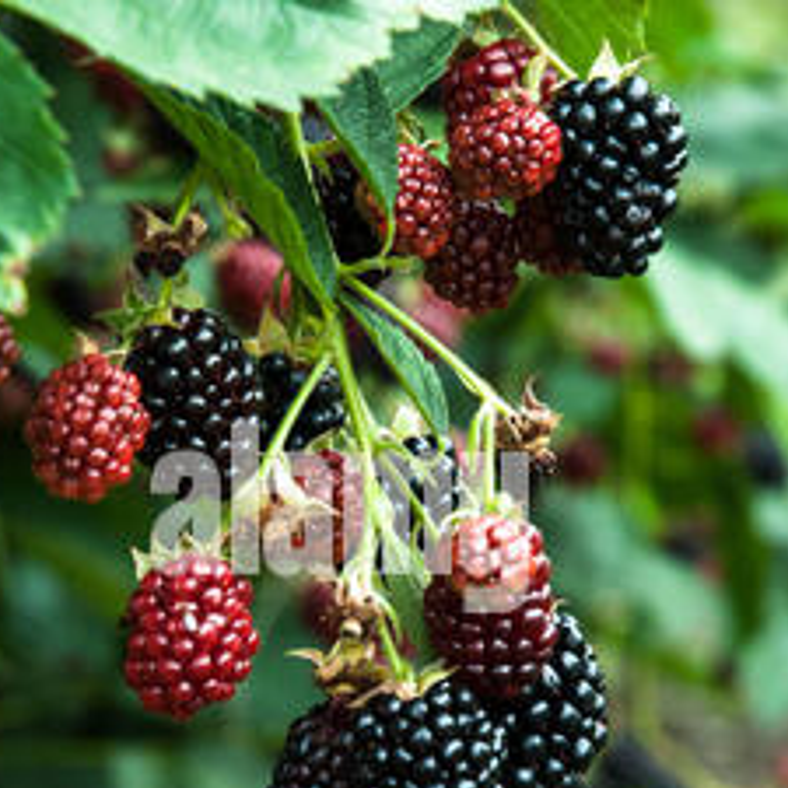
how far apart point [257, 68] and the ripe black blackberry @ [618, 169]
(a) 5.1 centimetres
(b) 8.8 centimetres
a
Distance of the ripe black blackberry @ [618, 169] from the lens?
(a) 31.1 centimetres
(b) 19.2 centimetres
a
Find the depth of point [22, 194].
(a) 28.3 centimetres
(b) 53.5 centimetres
a
